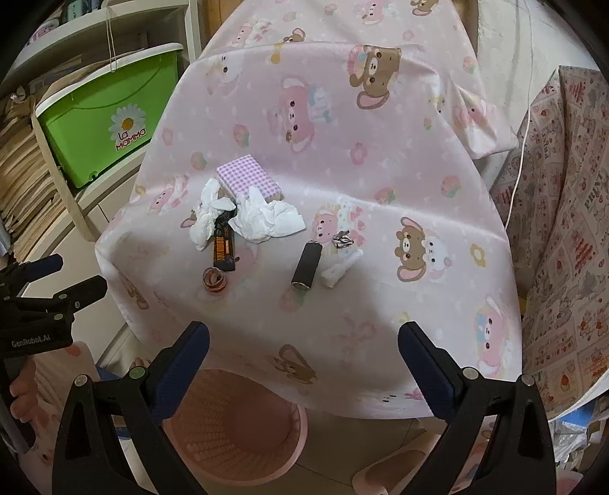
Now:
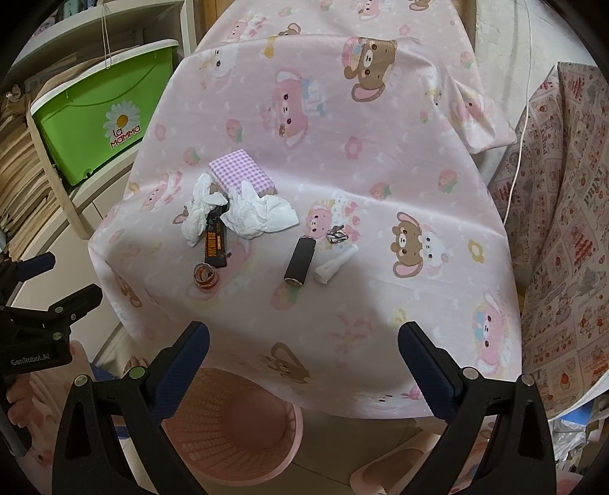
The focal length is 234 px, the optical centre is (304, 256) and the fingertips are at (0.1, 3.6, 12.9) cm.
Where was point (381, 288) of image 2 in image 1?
[385, 292]
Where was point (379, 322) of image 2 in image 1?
[383, 324]
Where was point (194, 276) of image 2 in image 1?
[203, 280]
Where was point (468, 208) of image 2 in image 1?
[471, 213]
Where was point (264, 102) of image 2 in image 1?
[271, 108]
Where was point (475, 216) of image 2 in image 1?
[478, 220]
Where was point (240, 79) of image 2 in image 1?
[246, 85]
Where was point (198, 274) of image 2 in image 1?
[207, 277]
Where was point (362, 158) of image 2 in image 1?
[367, 164]
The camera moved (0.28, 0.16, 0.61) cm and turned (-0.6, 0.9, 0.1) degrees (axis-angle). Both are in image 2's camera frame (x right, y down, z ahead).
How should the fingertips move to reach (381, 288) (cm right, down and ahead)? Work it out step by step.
In image 1: (385, 292)
Lens distortion: small
With the camera's turn undone = (385, 292) rotated by (0.6, -0.9, -0.1) degrees = (381, 289)
Parallax in y = 289 - 288 = 1 px, too small to triangulate
Depth by eye ≈ 19.7 cm
Right of the camera ≈ 6.8 cm
Down from the camera ≈ 2.8 cm
Offset = (right, down, depth) - fingertips = (6.8, 2.8, 19.7) - (0.1, 3.6, 12.9) = (6.7, -0.8, 6.8) cm
Between the fingers? no
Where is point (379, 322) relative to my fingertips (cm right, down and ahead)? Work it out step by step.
In image 1: (383, 324)
Lens distortion: small
With the camera's turn undone = (383, 324) rotated by (0.6, -0.9, -0.1) degrees = (379, 321)
Parallax in y = 321 - 322 = -1 px, too small to triangulate
Depth by eye ≈ 17.6 cm
Right of the camera ≈ 6.0 cm
Down from the camera ≈ 5.3 cm
Offset = (right, down, depth) - fingertips = (6.0, 5.3, 17.6) - (0.1, 3.6, 12.9) = (5.9, 1.7, 4.7) cm
Between the fingers? no
